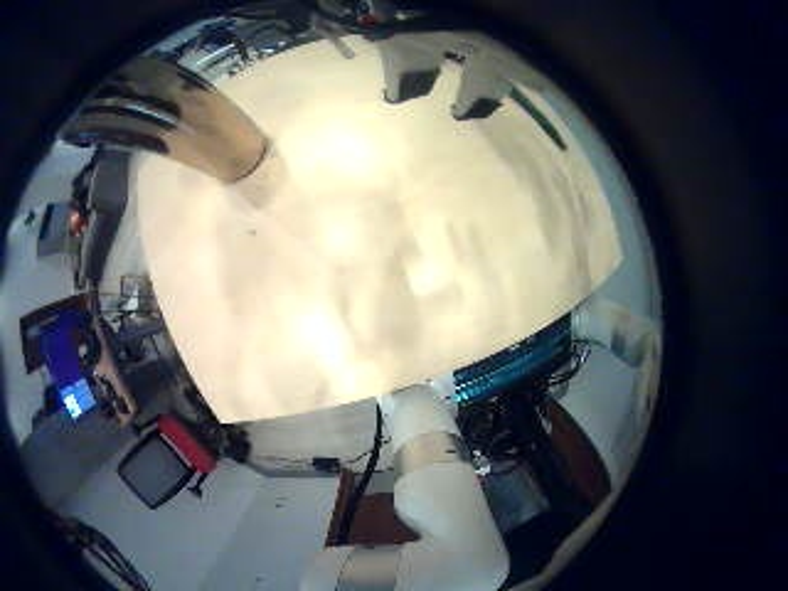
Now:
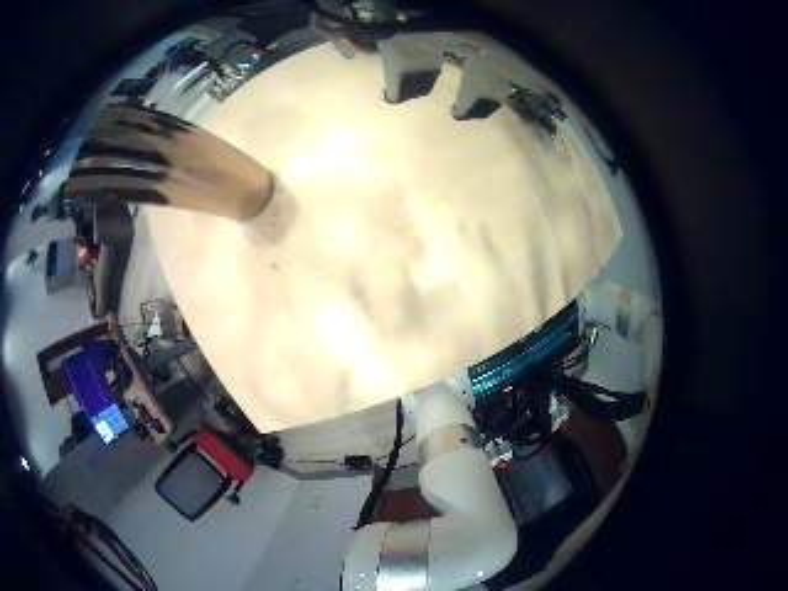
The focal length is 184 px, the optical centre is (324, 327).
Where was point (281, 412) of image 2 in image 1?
[250, 403]
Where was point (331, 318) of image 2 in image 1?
[311, 301]
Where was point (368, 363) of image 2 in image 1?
[347, 355]
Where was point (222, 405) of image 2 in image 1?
[194, 390]
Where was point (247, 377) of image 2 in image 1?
[213, 360]
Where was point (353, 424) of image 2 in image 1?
[326, 422]
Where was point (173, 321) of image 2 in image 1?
[150, 296]
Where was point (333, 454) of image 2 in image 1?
[303, 452]
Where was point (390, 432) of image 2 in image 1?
[366, 433]
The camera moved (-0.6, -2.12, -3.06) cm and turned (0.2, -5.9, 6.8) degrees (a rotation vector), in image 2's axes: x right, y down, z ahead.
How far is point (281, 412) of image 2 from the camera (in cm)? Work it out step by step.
Same point in image 1: (250, 403)
Lens distortion: small
With the camera's turn undone = (250, 403) rotated by (-0.2, 5.9, -6.8) degrees = (280, 408)
Shift in y = 408 - 412 = -4 px, too small to triangulate
Estimated depth ≈ 38.7 cm
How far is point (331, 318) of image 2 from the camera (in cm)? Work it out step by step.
Same point in image 1: (311, 301)
Lens distortion: small
With the camera's turn undone = (311, 301) rotated by (-0.2, 5.9, -6.8) degrees = (327, 302)
Shift in y = 302 - 318 = -16 px
Pixels from centre = 302 - 327 = -25 px
Depth = (focal length * move down - pixels from centre * move ahead) / shift = (184 * (-2.12) - (-25) * (-3.06)) / (-16) = (-390.08 - 76.5) / (-16) = -466.58 / (-16) = 29.2 cm
